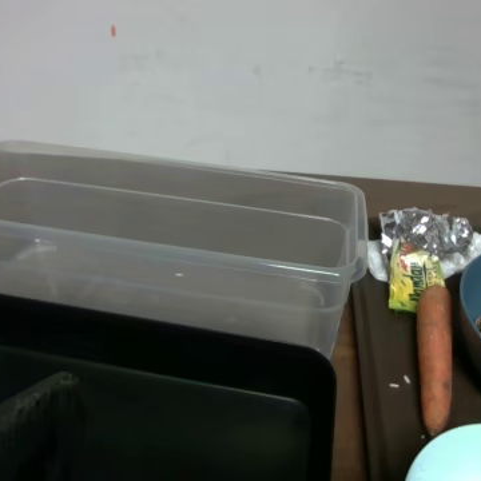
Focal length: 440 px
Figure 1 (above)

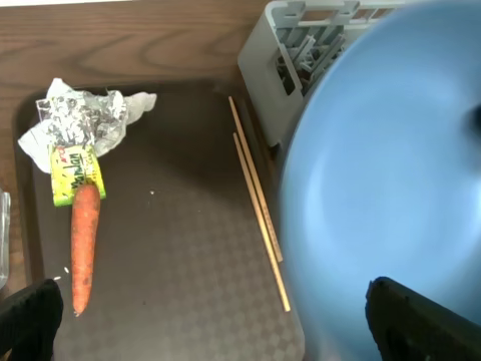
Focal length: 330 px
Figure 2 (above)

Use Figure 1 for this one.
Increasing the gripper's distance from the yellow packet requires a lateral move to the left.
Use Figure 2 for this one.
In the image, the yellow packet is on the left.
